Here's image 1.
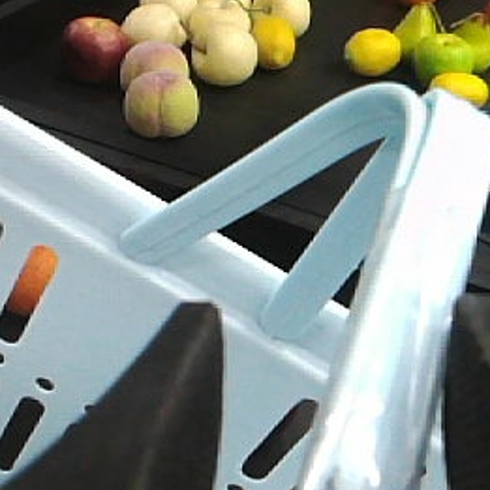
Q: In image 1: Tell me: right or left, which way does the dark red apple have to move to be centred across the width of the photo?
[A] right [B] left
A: A
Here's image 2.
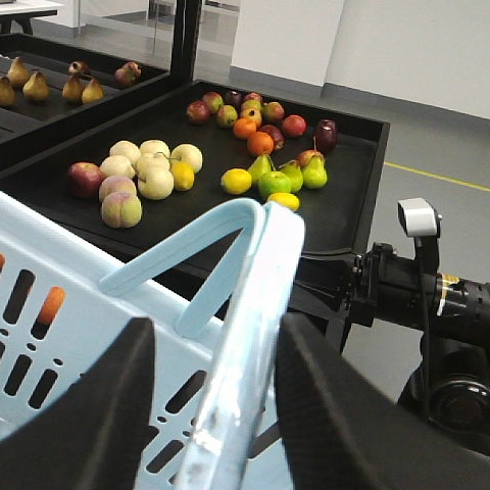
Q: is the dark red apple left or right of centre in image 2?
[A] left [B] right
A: A
